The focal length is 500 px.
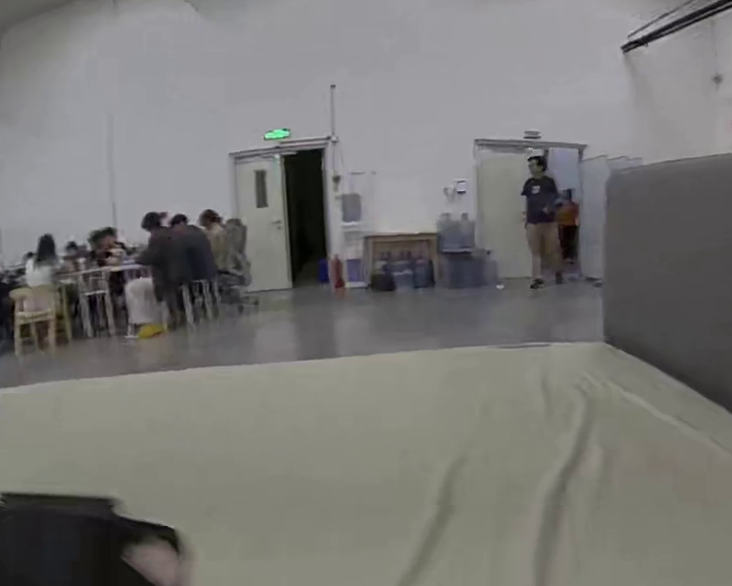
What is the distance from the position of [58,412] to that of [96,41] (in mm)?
8124

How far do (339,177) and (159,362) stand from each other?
4.169 m

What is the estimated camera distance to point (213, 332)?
486.3 cm

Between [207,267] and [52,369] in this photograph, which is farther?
[207,267]

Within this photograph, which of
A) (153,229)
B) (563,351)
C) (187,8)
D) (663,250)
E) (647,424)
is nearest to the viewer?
(647,424)

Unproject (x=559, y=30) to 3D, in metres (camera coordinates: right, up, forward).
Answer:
(2.799, 4.286, 6.847)

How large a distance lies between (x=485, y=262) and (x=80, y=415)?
5.968 m

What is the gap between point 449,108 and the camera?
7.089 metres

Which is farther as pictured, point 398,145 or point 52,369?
point 398,145

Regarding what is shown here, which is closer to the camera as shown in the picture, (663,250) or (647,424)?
(647,424)

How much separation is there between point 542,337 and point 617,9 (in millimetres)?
6391

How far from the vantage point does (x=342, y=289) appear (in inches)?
285.75

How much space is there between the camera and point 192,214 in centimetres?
727.2

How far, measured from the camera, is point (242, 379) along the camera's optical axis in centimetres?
124.1

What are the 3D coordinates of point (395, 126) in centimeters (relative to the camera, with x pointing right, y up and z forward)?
(36.2, 245.1, 713.3)

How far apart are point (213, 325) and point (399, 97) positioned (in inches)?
166.13

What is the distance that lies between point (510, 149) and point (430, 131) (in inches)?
47.73

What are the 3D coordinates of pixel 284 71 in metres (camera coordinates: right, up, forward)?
(-1.279, 3.294, 7.016)

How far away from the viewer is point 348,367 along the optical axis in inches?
49.41

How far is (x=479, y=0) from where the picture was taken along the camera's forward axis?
6820 millimetres

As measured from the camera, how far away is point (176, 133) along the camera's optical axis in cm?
710.9

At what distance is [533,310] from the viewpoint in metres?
5.055

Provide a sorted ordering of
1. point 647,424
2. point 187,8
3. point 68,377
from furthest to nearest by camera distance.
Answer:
point 187,8, point 68,377, point 647,424
